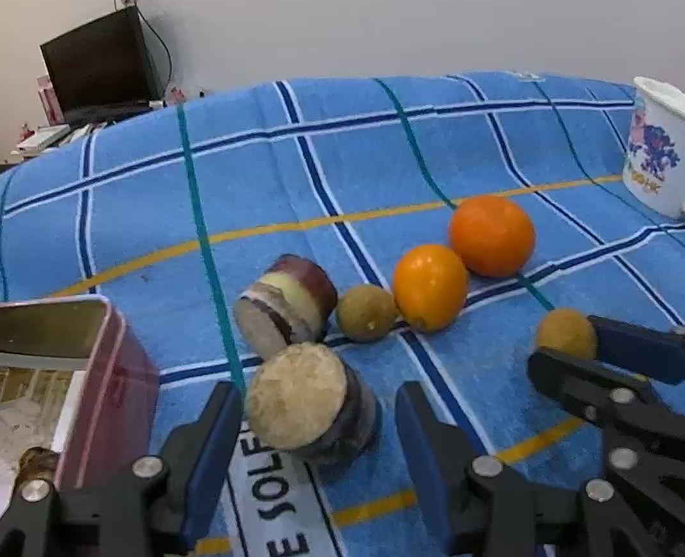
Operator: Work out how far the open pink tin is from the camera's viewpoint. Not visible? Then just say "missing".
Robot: around 11.0 centimetres
